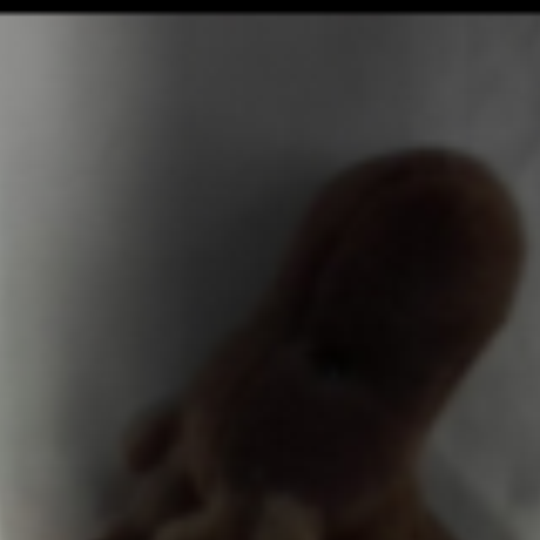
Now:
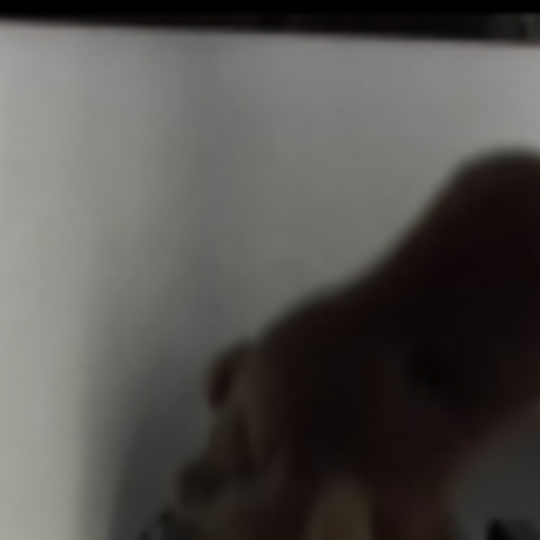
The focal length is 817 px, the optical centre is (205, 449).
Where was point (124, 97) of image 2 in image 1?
out of view
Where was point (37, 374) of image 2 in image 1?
out of view
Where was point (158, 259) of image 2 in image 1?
out of view
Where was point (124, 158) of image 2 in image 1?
out of view
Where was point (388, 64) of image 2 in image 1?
out of view
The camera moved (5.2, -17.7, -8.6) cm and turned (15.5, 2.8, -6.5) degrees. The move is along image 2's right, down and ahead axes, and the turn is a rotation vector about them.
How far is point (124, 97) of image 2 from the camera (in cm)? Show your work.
Same point in image 1: out of view, so can't triangulate
Depth by eye ≈ 24.7 cm
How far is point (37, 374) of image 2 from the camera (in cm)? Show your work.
Same point in image 1: out of view, so can't triangulate
Depth by eye ≈ 25.0 cm
